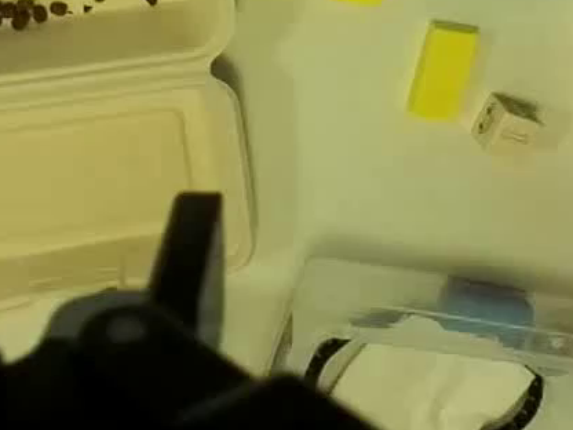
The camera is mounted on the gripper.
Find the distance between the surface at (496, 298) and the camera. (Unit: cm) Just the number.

72.4

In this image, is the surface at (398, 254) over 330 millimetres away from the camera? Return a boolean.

True

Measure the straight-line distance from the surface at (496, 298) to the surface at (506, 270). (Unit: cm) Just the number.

2.1

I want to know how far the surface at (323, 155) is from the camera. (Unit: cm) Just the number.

65.7

